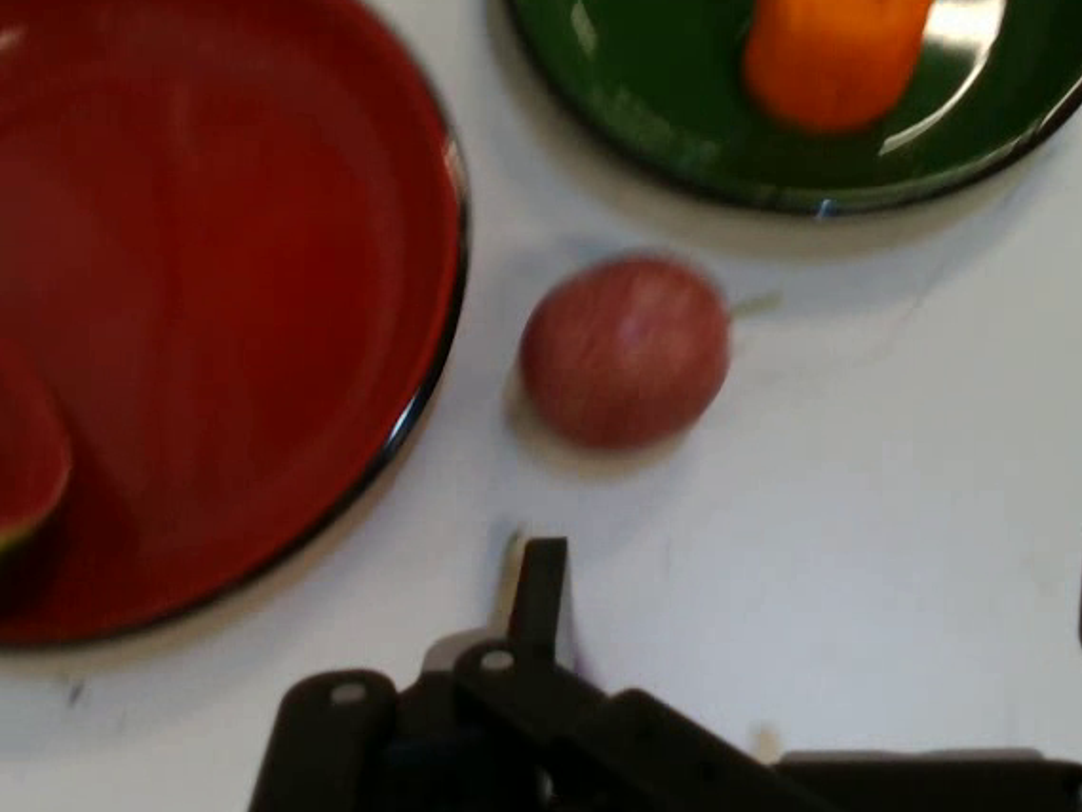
[request] Does the round reddish fruit surpass 33 mm in width? Write 1 for yes and 0 for no.
[reply] 1
[request] So how far away from us is the round reddish fruit in this picture?
[reply] The camera is 337 mm from the round reddish fruit.
[request] How far away from the viewer does the red plate sit?
[reply] I'd say 398 mm.
